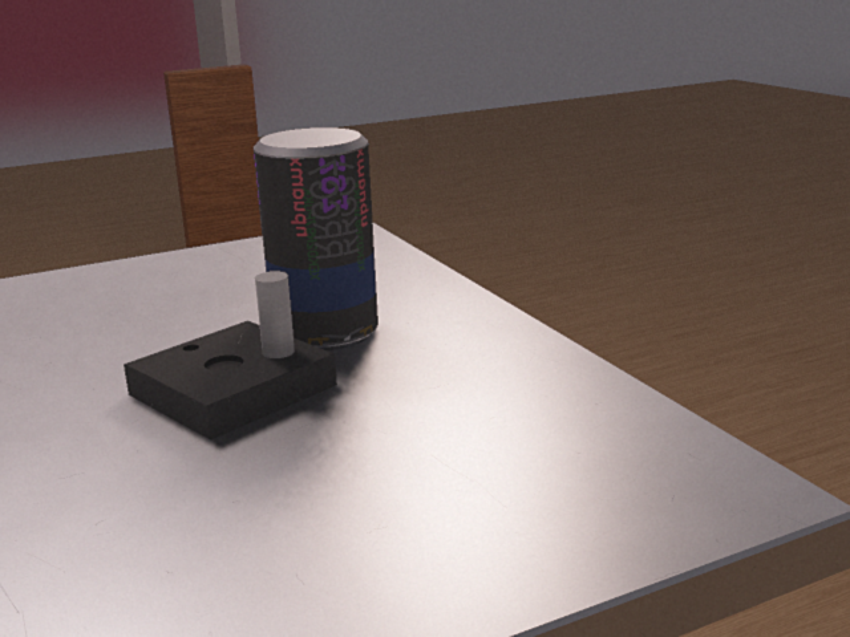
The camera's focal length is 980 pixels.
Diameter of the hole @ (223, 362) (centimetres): 2
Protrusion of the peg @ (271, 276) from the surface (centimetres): 4
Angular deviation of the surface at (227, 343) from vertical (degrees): 90
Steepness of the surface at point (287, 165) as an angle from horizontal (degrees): 90
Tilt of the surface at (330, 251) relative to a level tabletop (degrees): 90
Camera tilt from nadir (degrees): 69
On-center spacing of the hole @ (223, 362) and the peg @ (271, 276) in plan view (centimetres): 3
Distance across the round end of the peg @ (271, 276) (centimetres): 2
